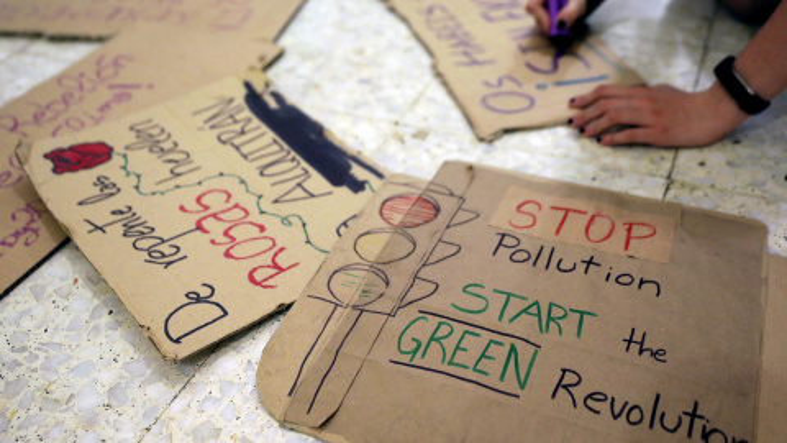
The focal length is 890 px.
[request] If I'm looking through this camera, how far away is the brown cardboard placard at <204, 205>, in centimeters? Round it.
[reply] 90 centimeters
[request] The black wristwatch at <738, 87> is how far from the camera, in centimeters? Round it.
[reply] 90 centimeters
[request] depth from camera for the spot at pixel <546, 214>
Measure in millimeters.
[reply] 857 millimeters
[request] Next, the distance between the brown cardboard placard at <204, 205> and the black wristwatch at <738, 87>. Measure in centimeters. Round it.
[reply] 55 centimeters
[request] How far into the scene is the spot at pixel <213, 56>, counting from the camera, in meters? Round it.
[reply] 1.15 meters
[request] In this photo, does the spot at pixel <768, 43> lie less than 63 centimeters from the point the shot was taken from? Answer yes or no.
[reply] no
